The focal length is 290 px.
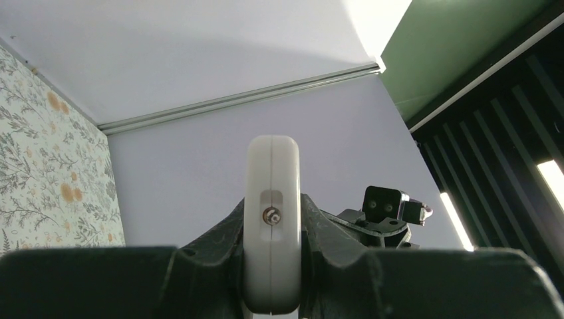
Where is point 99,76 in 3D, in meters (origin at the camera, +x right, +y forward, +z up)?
(-0.435, 0.669, 0.204)

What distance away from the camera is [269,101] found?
96.9cm

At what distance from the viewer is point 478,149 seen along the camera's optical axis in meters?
2.077

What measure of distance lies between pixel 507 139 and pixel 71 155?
96.15 inches

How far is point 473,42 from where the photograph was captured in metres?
1.548

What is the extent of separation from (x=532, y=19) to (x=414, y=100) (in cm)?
72.6

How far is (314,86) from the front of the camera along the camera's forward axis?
996 millimetres

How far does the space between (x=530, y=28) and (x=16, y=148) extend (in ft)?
7.026

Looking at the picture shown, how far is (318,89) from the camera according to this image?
3.302ft

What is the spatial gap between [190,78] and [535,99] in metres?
2.069

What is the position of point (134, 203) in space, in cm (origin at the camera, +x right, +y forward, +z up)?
(-42.7, 81.7, -11.6)

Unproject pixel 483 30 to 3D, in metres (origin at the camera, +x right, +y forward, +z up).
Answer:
(1.035, 1.464, 0.686)

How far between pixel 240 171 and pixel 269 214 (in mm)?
812

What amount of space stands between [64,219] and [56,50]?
1.111 feet

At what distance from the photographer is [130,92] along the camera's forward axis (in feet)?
2.481

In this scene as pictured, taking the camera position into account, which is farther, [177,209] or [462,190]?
[462,190]

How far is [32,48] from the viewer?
0.548m

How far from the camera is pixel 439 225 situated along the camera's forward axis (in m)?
0.882

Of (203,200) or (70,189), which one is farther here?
(203,200)

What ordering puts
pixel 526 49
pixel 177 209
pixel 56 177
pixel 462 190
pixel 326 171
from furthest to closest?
pixel 462 190, pixel 526 49, pixel 326 171, pixel 177 209, pixel 56 177

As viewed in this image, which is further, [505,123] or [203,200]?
[505,123]

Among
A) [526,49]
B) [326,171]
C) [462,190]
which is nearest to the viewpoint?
[326,171]

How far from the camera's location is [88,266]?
33mm
